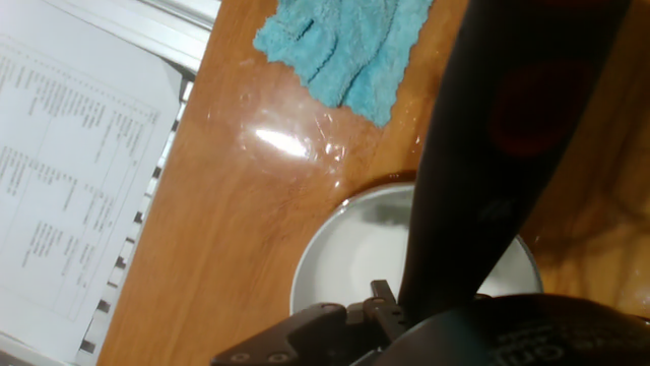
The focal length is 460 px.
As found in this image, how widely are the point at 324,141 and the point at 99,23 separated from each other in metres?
0.216

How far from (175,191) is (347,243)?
161 millimetres

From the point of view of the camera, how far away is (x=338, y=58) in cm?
36.1

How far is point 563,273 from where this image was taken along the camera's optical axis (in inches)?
15.96

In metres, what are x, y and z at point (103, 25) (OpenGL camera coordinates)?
(-0.194, 0.135, -0.392)

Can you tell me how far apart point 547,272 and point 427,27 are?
23.6cm

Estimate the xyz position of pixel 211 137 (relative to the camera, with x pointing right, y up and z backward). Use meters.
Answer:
(-0.104, 0.041, -0.401)

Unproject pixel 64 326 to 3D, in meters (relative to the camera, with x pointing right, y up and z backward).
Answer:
(-0.252, -0.134, -0.436)

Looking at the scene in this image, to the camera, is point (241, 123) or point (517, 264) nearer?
point (517, 264)

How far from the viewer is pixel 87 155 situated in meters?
0.410

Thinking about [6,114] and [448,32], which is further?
[6,114]

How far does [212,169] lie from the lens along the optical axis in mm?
405

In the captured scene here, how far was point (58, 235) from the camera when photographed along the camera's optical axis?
0.422 m

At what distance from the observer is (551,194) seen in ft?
1.297

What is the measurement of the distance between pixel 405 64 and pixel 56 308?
15.33 inches

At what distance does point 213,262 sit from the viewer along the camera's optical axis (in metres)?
0.418

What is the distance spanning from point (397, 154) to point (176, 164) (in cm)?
19.5

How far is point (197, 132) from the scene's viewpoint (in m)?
0.401

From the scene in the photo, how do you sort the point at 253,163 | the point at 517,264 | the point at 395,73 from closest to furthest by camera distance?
the point at 517,264 → the point at 395,73 → the point at 253,163

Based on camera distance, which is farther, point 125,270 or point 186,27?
point 125,270

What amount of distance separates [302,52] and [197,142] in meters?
0.121

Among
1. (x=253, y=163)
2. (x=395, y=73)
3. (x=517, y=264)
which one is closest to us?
(x=517, y=264)

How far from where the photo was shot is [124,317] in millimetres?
431
